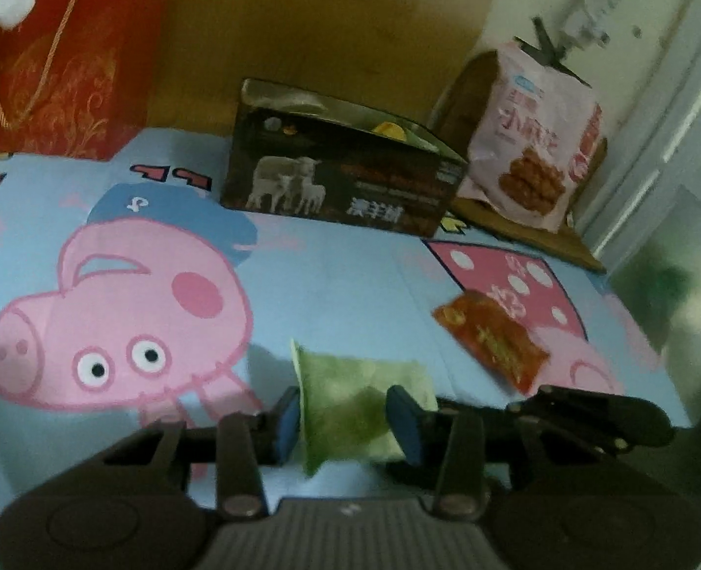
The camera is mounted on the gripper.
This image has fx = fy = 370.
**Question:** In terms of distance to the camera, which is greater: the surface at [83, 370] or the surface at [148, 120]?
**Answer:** surface at [148, 120]

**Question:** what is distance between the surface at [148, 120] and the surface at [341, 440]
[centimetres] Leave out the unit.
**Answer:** 39.8

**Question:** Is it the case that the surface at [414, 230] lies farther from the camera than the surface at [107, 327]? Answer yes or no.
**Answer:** yes

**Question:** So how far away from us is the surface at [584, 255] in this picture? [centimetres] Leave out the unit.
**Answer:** 53.0

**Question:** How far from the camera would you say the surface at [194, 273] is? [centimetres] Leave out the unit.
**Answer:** 20.8

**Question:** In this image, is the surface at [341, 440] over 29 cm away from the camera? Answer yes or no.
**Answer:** no

